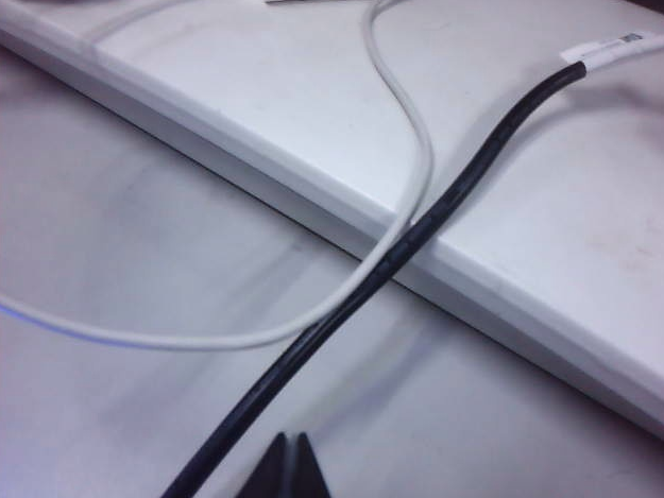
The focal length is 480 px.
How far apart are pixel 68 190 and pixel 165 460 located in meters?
0.121

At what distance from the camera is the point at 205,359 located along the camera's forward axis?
166 mm

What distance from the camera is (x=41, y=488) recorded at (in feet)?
0.451

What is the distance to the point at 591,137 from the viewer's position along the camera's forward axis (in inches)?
7.53

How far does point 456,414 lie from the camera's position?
0.157 metres

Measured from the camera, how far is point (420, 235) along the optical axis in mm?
146

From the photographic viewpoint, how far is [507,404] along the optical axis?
0.161m

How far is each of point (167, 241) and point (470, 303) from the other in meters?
0.118

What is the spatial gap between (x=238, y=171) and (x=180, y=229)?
34mm

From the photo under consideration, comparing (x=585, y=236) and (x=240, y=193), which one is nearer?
(x=585, y=236)

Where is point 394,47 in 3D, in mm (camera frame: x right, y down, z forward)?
(28, -91, 219)

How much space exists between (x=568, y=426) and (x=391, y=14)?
198 mm

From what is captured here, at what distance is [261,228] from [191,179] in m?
0.041

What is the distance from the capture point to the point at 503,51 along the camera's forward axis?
228 mm

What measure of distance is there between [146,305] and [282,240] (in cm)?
5.7

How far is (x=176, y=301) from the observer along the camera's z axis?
0.582 ft

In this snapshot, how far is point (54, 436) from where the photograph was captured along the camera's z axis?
0.147 meters

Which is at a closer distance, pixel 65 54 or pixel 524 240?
pixel 524 240

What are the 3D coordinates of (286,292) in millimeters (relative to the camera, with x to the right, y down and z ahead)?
(-17, 17, 184)

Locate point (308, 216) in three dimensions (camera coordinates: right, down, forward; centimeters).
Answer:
(-0.9, -1.3, 19.3)

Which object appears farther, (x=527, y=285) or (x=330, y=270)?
(x=330, y=270)
